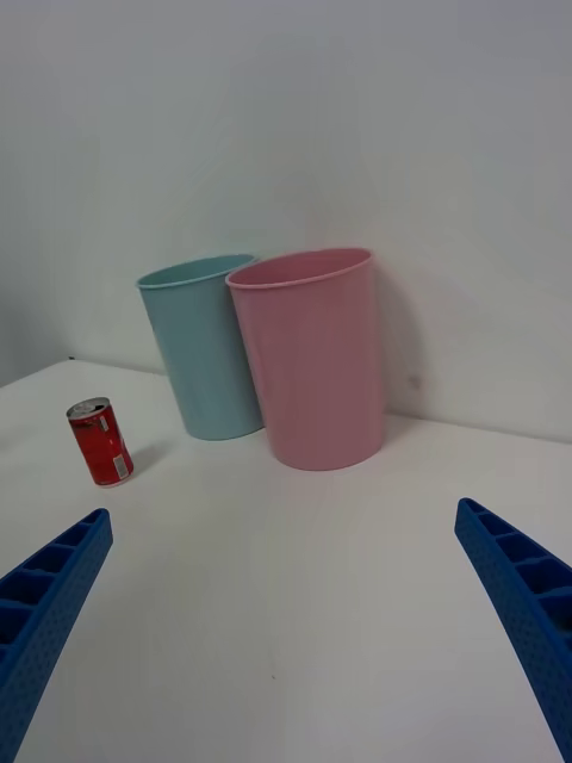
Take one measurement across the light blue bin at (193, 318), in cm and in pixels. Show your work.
Actual size ≈ 26.2 cm
Edges: (195, 260), (204, 439)
Size in pixels = √((204 - 195)² + (439 - 260)²) = 179 px
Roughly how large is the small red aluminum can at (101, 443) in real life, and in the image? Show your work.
Actual size ≈ 10.8 cm
Edges: (85, 401), (117, 482)
Size in pixels = √((117 - 85)² + (482 - 401)²) = 87 px
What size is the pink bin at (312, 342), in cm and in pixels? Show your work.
Actual size ≈ 26.8 cm
Edges: (297, 253), (322, 468)
Size in pixels = √((322 - 297)² + (468 - 253)²) = 216 px
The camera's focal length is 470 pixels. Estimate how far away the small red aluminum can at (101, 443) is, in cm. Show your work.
Distance = focal length × actual size / size in pixels = 470 × 10.8 / 87 = 58.3 cm
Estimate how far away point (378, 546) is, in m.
0.42
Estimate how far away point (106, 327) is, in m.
0.97
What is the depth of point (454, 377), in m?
0.56
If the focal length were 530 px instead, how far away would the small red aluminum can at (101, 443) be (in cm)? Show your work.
Distance = focal length × actual size / size in pixels = 530 × 10.8 / 87 = 65.8 cm
